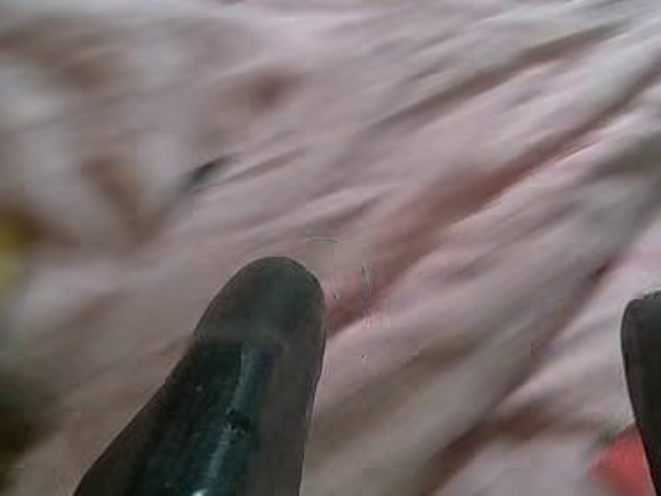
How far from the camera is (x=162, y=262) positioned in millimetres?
207

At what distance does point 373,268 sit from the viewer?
0.654 feet

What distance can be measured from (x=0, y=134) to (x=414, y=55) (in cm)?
12.5

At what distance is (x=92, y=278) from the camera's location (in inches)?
8.33

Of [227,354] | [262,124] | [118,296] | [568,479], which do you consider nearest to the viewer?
[227,354]

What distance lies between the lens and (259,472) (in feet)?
0.217

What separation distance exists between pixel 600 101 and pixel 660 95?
27 millimetres

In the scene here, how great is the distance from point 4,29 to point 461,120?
5.47 inches

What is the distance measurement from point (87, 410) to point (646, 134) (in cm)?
19.0

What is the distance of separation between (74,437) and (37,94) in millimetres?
100

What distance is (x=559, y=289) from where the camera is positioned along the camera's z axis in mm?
203

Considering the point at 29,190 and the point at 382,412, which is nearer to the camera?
the point at 382,412

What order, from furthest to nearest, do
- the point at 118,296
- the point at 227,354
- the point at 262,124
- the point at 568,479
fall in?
1. the point at 262,124
2. the point at 118,296
3. the point at 568,479
4. the point at 227,354

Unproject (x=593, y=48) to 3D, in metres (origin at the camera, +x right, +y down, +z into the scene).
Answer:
(0.092, -0.070, 0.241)

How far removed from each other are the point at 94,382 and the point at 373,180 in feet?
0.309

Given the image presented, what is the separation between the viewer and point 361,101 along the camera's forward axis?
0.224m

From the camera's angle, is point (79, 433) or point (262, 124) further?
point (262, 124)

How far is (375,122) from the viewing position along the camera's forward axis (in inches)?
8.64

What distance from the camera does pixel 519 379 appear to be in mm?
196

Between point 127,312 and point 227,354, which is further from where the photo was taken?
point 127,312

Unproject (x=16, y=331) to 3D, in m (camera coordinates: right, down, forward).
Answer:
(-0.084, 0.023, 0.204)

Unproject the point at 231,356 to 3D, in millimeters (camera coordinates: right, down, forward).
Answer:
(-10, 11, 73)

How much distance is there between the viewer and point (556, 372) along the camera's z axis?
19.8 cm
